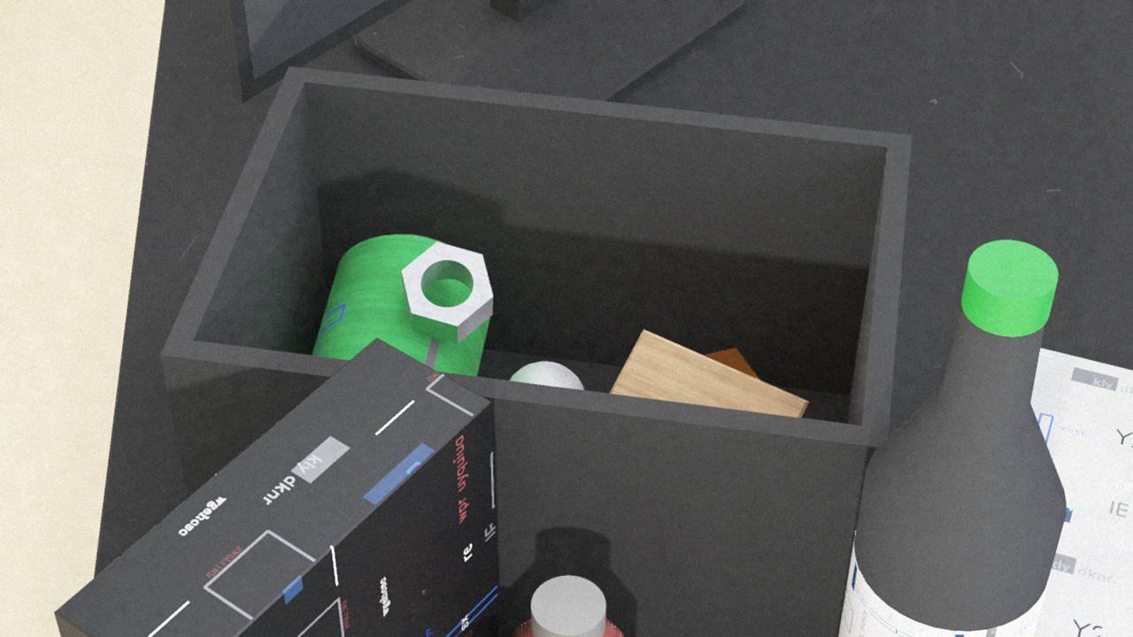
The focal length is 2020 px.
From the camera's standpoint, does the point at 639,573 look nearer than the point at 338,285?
Yes

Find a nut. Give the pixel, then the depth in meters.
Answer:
(444, 268), 0.950 meters

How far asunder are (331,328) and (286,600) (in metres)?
0.263

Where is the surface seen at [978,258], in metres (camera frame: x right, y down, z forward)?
(0.140, -0.020, 0.688)

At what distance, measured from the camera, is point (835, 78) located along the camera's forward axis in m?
1.252

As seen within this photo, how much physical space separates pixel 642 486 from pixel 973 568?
159 millimetres

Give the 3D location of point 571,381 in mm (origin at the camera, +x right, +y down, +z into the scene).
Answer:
(2, 32, 1007)

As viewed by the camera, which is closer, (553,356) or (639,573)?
(639,573)

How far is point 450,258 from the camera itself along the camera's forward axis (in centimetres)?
94.3

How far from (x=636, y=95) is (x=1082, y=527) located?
0.410m

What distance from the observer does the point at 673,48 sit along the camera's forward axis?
1.257m

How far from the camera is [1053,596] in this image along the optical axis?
0.945 m

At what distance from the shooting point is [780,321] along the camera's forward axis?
102.5cm

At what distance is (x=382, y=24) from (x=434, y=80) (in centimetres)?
6.8

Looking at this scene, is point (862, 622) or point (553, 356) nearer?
point (862, 622)

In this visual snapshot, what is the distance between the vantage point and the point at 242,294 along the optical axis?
35.79 inches

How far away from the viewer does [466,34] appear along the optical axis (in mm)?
1266

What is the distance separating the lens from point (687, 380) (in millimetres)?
892
